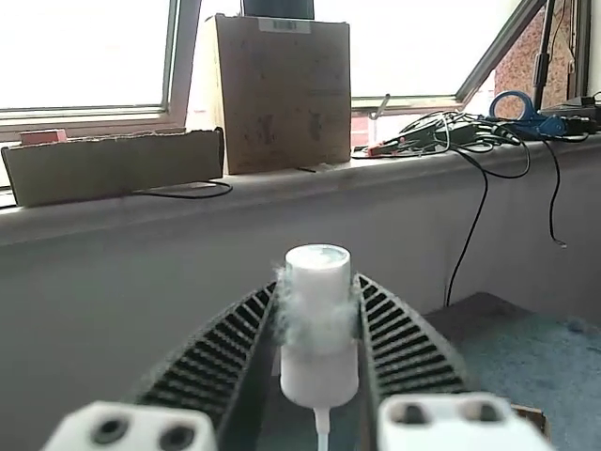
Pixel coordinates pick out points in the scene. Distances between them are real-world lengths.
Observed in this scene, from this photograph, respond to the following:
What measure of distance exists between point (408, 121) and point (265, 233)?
832 millimetres

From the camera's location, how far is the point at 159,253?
1.504 feet

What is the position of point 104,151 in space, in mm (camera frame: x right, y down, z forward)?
(-177, -67, 385)

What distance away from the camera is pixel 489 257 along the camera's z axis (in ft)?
2.553

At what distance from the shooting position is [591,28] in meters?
1.034

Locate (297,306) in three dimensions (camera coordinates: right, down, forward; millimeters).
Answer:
(-1, 24, 124)

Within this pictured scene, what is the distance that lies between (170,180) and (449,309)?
543mm

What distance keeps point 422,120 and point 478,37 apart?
557 millimetres

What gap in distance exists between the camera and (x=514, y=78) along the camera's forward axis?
1200mm

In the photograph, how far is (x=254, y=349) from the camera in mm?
105

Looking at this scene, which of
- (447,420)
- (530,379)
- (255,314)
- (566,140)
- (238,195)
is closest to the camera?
(447,420)

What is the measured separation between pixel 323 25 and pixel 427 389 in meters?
0.517

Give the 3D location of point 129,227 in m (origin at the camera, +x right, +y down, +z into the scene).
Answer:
(-0.175, 0.003, 0.433)

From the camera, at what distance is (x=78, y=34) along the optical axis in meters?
0.710

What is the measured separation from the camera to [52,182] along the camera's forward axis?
0.375 m

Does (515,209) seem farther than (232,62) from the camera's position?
Yes

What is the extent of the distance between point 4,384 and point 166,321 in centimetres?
15.6

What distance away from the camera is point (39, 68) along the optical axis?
72.6 cm

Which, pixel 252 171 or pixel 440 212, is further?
pixel 440 212

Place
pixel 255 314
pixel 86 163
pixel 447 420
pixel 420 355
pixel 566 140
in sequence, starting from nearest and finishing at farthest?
pixel 447 420
pixel 420 355
pixel 255 314
pixel 86 163
pixel 566 140

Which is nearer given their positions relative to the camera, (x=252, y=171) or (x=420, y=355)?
(x=420, y=355)

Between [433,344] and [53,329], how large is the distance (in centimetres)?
42.0

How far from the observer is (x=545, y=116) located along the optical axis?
2.486 ft
